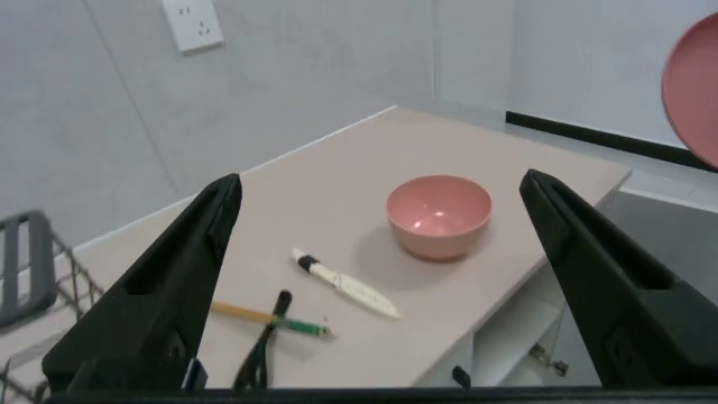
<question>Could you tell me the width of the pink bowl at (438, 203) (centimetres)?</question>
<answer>13.9 centimetres</answer>
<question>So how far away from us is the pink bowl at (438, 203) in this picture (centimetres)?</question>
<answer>58.1 centimetres</answer>
